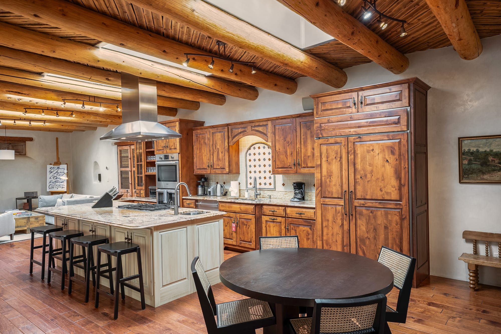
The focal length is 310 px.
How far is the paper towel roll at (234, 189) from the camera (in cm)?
616.8
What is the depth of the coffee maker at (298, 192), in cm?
523.4
